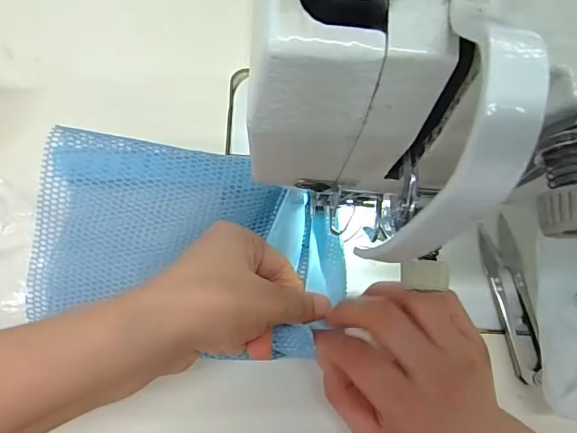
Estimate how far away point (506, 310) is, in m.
0.294
